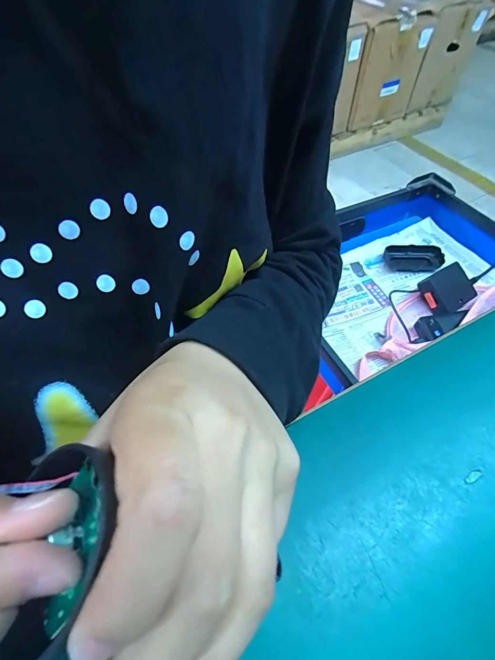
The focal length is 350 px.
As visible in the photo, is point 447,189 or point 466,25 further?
point 466,25

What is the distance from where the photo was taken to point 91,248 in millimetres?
164

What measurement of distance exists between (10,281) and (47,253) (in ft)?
0.07

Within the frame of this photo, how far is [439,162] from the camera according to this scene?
176.9 cm

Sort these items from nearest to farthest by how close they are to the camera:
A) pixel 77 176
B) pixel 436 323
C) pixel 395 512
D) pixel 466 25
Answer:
pixel 77 176 → pixel 395 512 → pixel 436 323 → pixel 466 25

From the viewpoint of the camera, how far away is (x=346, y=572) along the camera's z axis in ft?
0.57

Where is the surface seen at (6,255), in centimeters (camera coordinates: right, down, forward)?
(-10.5, -3.2, 15.4)

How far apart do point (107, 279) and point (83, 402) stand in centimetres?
6.9

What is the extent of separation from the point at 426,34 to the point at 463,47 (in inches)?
9.95

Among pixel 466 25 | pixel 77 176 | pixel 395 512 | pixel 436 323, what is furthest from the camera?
pixel 466 25

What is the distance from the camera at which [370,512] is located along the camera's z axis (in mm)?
192

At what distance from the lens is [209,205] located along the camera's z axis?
157mm

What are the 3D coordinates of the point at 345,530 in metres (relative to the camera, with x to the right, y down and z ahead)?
(0.054, 0.111, 0.186)

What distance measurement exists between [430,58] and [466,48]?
5.70 inches

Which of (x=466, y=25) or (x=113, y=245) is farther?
(x=466, y=25)

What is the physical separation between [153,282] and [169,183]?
48 mm

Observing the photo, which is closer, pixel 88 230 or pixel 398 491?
pixel 88 230

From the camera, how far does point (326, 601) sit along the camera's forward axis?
16.6 cm

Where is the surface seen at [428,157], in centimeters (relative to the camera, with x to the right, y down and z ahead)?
(91.2, -86.6, 183.0)

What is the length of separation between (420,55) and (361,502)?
7.159 ft

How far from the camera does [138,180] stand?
14.8 cm

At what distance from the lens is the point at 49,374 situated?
0.576 ft

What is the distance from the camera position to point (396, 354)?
1.800 ft
